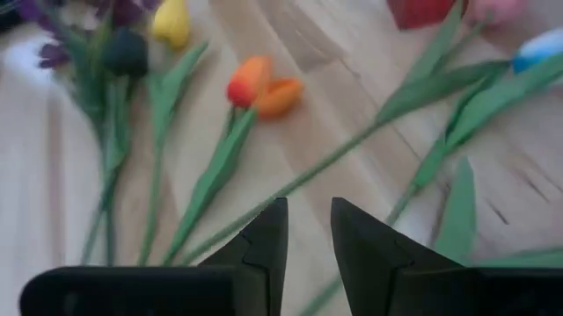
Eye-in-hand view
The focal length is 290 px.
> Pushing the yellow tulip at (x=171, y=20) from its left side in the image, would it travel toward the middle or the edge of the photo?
the middle
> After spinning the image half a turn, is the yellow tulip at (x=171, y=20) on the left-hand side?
no
